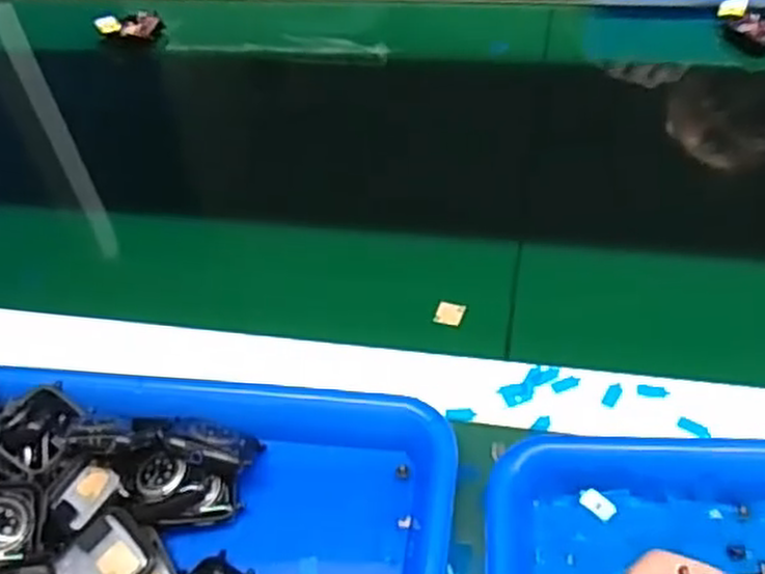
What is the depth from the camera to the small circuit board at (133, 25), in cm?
71.1
